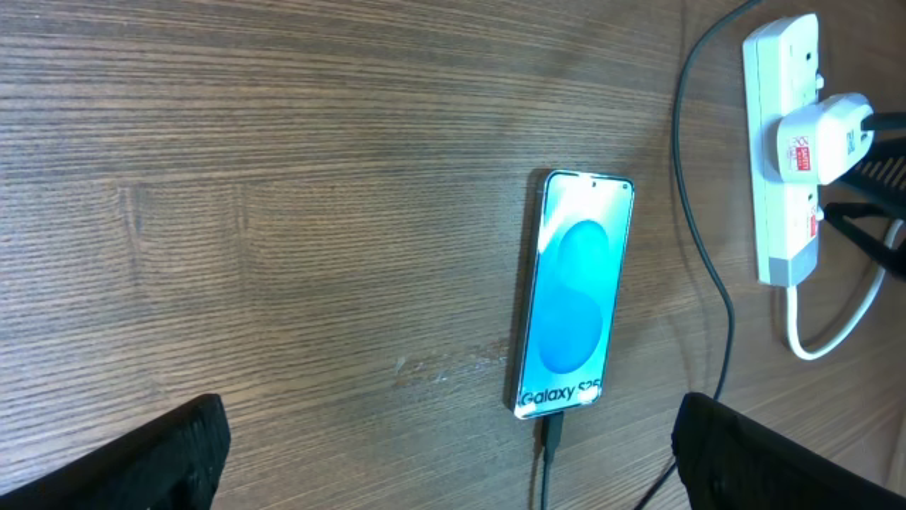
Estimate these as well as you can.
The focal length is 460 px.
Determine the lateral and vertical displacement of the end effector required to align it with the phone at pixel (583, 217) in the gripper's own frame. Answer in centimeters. right 7.4 centimeters, down 2.4 centimeters
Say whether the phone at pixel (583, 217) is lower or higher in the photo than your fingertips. higher
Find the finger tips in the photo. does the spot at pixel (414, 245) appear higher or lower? higher
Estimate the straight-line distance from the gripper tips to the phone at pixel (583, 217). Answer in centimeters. about 19.2 centimeters
